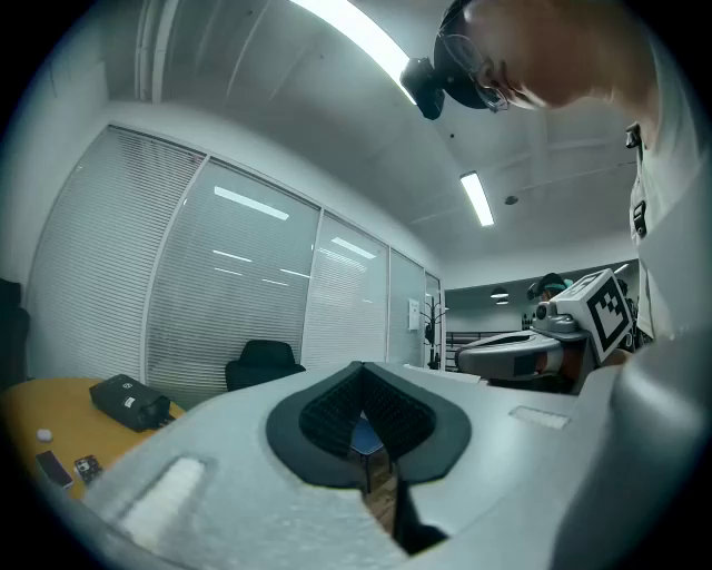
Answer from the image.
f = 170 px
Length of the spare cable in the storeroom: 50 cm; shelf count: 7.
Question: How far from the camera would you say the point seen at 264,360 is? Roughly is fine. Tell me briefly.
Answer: Roughly 0.9 meters from the viewpoint.

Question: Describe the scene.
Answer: A fisheye view of an office-like room shows a grey gripper with black fingers in the foreground and a person wearing glasses and headgear at the upper right. Glass partitions with blinds run along the left, with a dark chair in front of them. A yellow table at the lower left holds a dark pouch and a few small items.

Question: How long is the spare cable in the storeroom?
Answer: 50 cm

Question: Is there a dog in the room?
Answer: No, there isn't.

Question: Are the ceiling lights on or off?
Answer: The ceiling lights are on.

